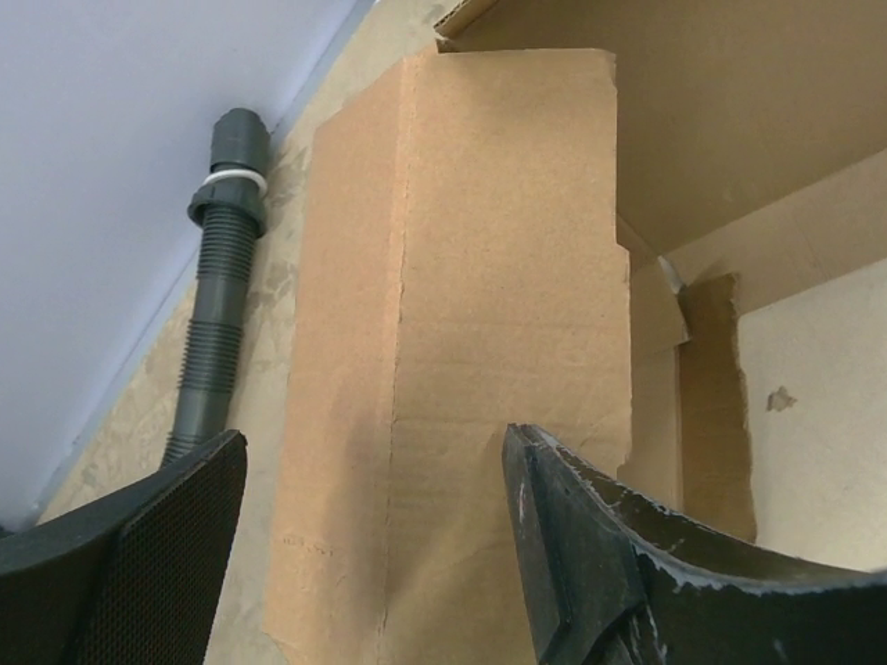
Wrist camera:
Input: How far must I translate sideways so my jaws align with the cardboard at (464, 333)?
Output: For the fingers to line up with the cardboard at (464, 333), the hand should shift 22 mm right.
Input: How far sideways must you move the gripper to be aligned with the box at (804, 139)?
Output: The TCP must translate sideways to align with the box at (804, 139), by 208 mm right.
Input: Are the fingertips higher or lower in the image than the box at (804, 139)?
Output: In the image, the fingertips appear lower than the box at (804, 139).
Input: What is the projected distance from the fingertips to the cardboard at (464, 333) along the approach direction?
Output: The remaining forward travel before the fingers are even with the cardboard at (464, 333) is 31 mm.
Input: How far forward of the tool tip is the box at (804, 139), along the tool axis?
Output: Looking down the gripper's axis, the fingertips are behind the box at (804, 139) by 196 mm.
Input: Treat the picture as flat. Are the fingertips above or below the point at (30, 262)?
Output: The fingertips appear below the point at (30, 262) in the picture.
